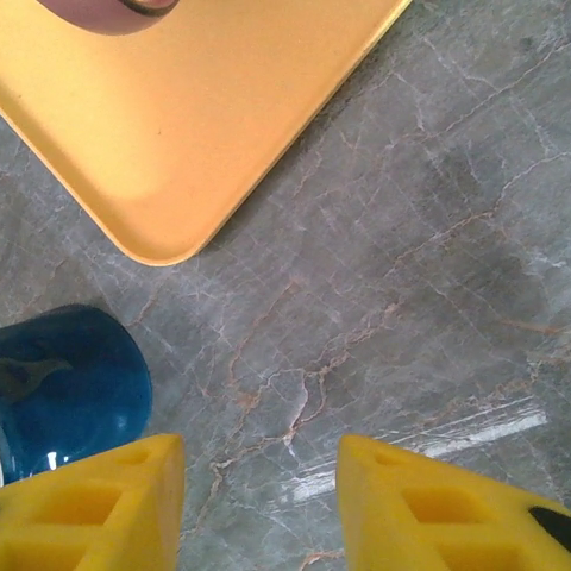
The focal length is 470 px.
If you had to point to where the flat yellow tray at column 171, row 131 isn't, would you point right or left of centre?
Right

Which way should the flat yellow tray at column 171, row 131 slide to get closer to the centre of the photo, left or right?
Right

